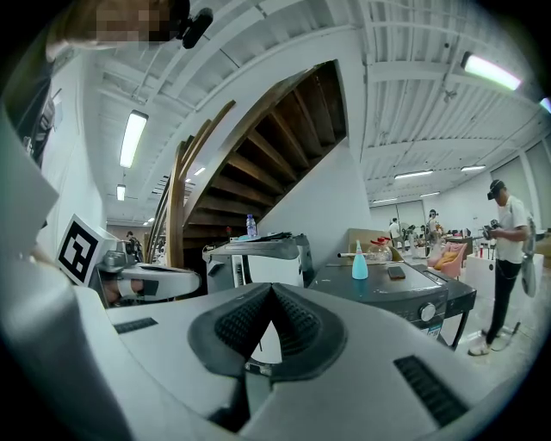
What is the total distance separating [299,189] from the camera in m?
2.02

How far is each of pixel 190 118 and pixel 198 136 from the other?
9.05 inches

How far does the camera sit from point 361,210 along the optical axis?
5.514 feet

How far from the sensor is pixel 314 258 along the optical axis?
1849 mm

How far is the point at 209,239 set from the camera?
1882 mm

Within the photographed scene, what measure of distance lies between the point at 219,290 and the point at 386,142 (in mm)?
3331

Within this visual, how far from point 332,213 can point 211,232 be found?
181.6cm

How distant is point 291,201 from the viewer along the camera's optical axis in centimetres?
206.1

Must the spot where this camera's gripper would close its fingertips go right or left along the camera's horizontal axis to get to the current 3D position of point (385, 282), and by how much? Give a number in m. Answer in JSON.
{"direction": "right", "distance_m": 0.526}

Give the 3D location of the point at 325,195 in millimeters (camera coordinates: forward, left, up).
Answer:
(1866, -752, 347)

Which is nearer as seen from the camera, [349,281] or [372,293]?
[372,293]

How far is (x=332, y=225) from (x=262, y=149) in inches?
54.69

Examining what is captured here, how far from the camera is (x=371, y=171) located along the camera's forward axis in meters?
3.03

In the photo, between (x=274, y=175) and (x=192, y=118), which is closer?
(x=192, y=118)

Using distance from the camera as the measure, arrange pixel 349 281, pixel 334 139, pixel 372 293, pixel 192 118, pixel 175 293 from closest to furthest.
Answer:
1. pixel 175 293
2. pixel 372 293
3. pixel 349 281
4. pixel 192 118
5. pixel 334 139

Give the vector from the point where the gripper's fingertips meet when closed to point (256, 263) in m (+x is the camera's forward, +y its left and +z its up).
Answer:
(0.632, 0.106, -0.219)

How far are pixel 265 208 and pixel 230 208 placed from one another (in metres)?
0.72

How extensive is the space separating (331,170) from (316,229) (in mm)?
948

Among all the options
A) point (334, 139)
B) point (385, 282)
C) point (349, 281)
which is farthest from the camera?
point (334, 139)

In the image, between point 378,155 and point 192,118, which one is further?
point 378,155

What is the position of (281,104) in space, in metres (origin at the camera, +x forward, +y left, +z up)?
(0.964, -0.055, 1.041)

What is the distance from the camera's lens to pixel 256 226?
228.0cm

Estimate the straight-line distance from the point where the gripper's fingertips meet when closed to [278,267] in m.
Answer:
0.67

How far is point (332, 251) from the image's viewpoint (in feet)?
5.77

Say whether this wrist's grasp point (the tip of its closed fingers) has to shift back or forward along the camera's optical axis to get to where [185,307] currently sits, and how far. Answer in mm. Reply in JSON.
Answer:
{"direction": "back", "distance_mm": 52}

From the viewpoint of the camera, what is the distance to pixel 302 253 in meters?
1.45

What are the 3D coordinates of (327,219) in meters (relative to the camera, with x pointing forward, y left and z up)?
(1.830, -0.772, -0.016)
